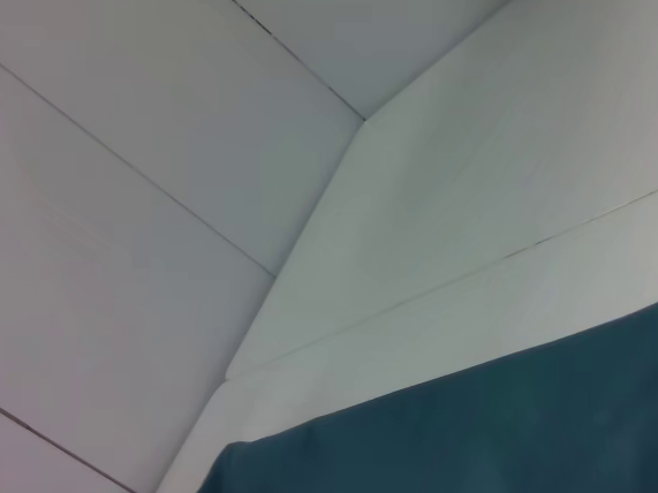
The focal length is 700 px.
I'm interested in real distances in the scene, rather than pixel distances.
**Question:** The spot at (582, 150) is how far from the spot at (261, 114)? A rough figure will do. Spell it out.
**Answer:** Thirty inches.

**Question:** Are the camera and the spot at (198, 204) separated by more than 23 inches? Return a boolean.
**Answer:** True

**Question:** Which of the two, the spot at (365, 76) or the spot at (582, 150), is further from the camera?
**Answer:** The spot at (365, 76).

**Question:** For this image, determine the depth of the spot at (261, 114). A rough figure will do. Spell it out.
**Answer:** Fifty inches.

**Question:** Distance from camera to the spot at (357, 338): does it exceed 47 inches? Return a boolean.
**Answer:** False

